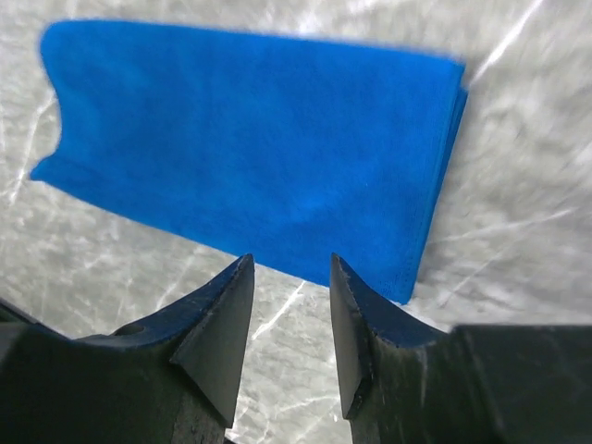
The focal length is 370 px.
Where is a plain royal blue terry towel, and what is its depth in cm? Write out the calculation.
Location: (290, 152)
Endpoints: (214, 246), (261, 35)
Span in pixels = sqrt((261 - 214)**2 + (246 - 35)**2) = 216 px
True span ~ 15.1 cm
Distance = focal length * true span / span in pixels = 370 * 15.1 / 216 = 25.9 cm
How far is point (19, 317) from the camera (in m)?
0.399
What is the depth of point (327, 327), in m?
0.256
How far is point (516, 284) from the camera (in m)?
0.206
